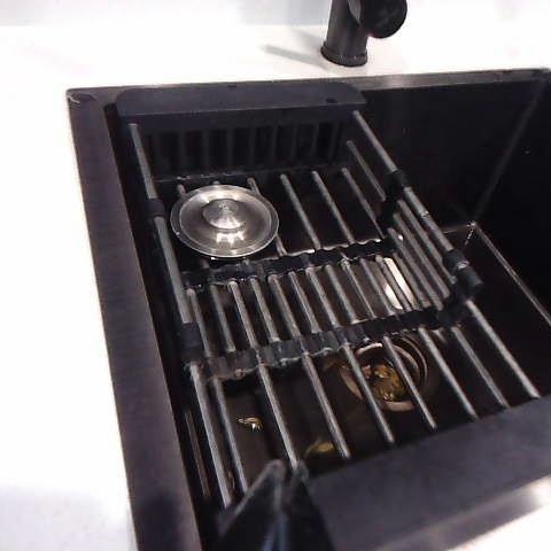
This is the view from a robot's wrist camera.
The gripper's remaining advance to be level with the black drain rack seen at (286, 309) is 26.5 centimetres.
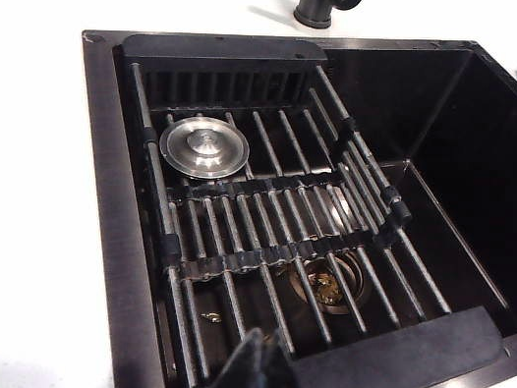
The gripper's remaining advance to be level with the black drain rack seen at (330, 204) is 32.2 centimetres.
